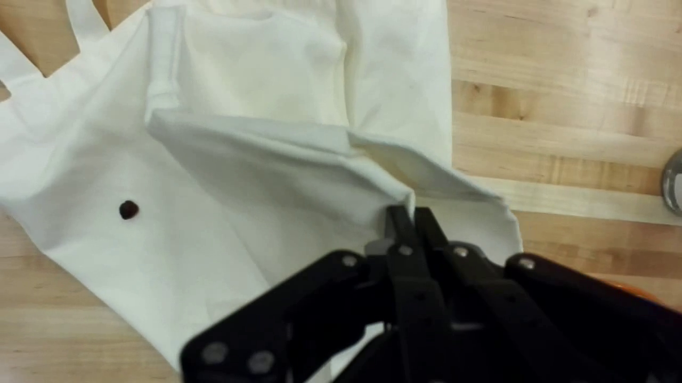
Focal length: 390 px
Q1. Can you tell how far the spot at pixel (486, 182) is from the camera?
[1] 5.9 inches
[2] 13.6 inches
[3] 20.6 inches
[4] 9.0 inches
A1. 2

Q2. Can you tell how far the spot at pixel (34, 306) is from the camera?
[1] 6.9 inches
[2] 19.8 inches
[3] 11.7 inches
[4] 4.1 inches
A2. 3

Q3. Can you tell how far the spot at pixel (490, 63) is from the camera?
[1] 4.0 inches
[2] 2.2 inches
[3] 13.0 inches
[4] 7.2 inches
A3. 3

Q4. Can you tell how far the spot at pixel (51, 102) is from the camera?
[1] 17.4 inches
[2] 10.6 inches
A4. 2

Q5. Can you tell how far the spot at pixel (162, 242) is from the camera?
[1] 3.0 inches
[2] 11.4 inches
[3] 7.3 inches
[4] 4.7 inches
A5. 2

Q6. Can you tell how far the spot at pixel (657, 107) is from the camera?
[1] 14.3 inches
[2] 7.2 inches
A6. 1

